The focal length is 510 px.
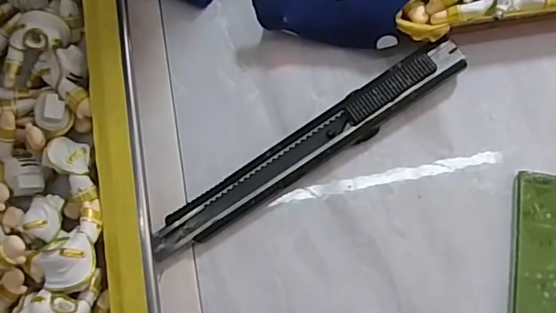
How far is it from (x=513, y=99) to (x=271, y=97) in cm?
9.0

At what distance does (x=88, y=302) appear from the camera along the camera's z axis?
177 millimetres

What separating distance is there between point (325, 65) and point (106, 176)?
0.093 m

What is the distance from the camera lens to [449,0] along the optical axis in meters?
0.185

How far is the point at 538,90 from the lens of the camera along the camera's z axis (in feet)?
0.613

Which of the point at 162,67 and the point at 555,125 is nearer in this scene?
the point at 555,125

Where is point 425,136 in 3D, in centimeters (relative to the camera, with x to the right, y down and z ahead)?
(5.5, -0.8, 19.0)

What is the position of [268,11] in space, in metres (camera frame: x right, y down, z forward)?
(-0.003, -0.054, 0.190)

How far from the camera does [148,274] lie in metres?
0.173

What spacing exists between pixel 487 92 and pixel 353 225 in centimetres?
7.0

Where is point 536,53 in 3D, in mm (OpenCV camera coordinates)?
(96, -38, 189)

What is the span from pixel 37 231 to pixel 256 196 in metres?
0.080

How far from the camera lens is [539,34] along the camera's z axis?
190 millimetres

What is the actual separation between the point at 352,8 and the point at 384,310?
4.31 inches

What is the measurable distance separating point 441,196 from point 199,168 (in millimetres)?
92

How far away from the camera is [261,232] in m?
0.190

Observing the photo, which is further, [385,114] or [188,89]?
[188,89]

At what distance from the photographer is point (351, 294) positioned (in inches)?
7.13

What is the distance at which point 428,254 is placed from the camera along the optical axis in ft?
0.593

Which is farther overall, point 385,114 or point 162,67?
point 162,67

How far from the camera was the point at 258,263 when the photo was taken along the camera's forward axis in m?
0.188
